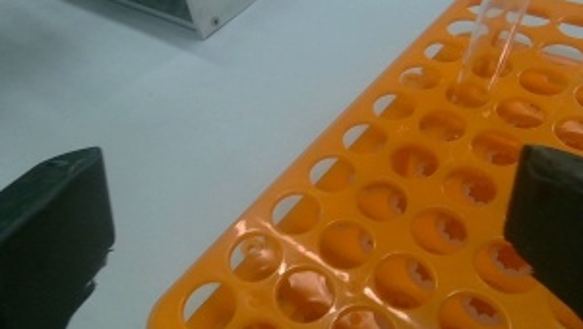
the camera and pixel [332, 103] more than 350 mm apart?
no

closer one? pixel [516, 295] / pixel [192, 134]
pixel [516, 295]

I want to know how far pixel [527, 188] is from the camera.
approx. 82 mm

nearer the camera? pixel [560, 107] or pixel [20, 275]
pixel [20, 275]

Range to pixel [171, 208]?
approx. 228 mm

